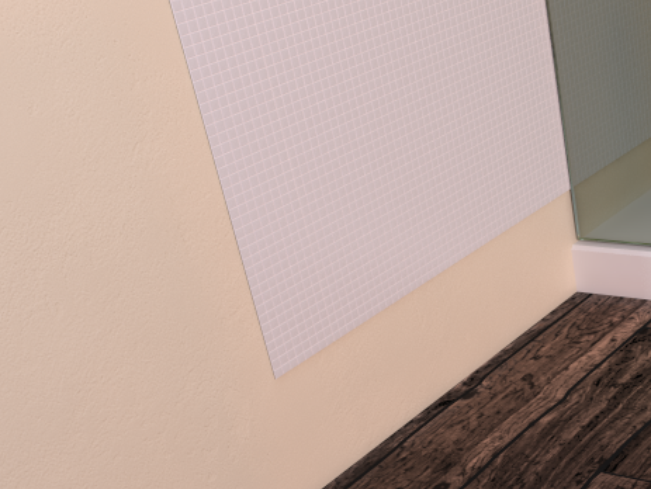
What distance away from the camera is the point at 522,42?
273 cm

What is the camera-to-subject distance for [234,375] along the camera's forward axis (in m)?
2.14

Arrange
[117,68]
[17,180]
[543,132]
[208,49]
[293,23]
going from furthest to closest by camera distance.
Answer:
[543,132]
[293,23]
[208,49]
[117,68]
[17,180]

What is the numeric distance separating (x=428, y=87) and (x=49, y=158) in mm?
900

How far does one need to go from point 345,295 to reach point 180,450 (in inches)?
18.1

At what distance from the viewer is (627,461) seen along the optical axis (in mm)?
2230

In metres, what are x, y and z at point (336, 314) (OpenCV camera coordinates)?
(0.02, 0.13, 2.33)

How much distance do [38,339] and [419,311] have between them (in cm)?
92

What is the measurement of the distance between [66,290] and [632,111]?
4.67 feet

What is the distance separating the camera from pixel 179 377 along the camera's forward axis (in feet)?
6.72

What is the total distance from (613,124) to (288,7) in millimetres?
951

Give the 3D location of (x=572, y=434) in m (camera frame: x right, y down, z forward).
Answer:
(0.48, 0.37, 2.36)

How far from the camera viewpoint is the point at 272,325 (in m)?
2.20

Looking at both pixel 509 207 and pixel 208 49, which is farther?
pixel 509 207

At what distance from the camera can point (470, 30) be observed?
258cm

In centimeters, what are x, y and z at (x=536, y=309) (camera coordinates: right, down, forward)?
(49, 15, 289)

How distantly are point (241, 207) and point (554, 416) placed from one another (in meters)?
0.79

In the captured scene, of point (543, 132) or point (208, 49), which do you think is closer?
point (208, 49)

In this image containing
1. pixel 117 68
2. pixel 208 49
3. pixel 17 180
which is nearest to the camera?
pixel 17 180

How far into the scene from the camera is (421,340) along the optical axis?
100 inches

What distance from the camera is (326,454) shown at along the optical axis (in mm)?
2358

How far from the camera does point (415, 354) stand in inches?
99.9
